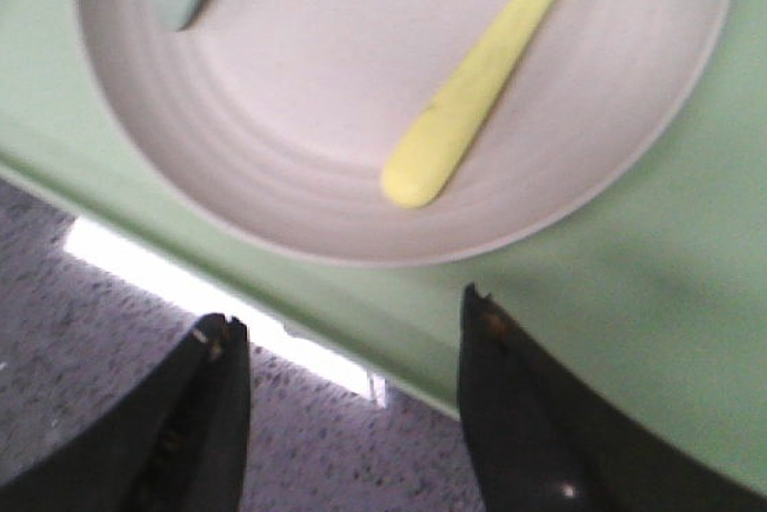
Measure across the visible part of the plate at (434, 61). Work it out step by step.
Real size: about 20.5 cm
Endpoints: (90, 61), (706, 61)
Apparent size = 706 - 90 = 616 px
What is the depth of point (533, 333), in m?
0.243
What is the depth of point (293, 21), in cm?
26.0
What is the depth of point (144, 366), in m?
0.259
